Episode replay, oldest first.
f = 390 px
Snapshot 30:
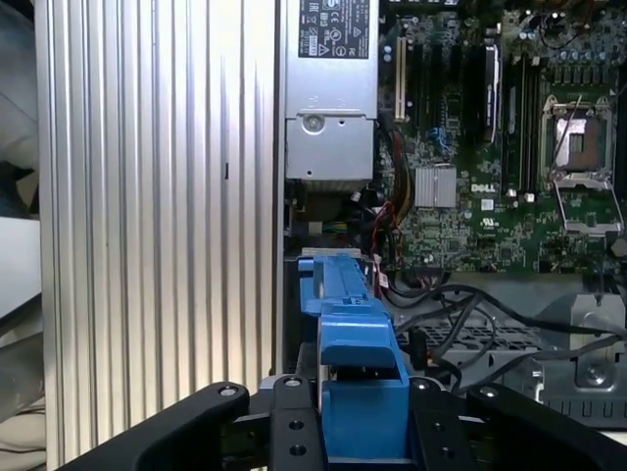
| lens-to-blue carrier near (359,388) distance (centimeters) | 10.7 |
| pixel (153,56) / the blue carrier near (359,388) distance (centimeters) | 46.0 |
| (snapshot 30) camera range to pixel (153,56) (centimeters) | 43.9 |
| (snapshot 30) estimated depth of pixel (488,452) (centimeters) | 10.9 |
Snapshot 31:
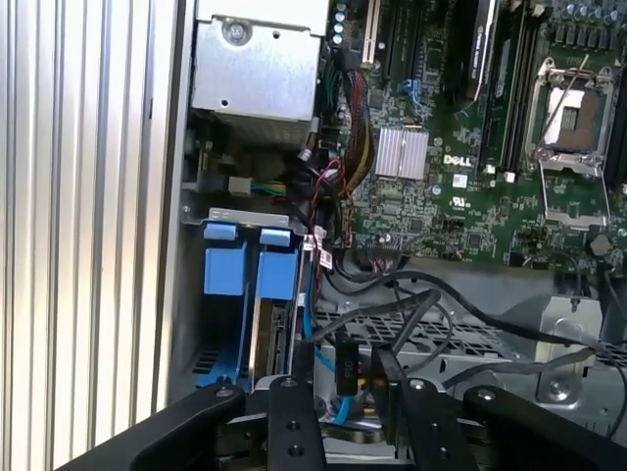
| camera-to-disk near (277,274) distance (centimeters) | 21.9 |
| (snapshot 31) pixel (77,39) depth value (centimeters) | 34.3 |
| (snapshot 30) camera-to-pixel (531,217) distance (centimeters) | 42.4 |
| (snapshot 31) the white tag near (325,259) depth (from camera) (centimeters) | 31.3 |
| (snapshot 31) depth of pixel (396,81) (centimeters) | 34.1 |
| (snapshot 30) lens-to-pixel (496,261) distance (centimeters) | 42.6 |
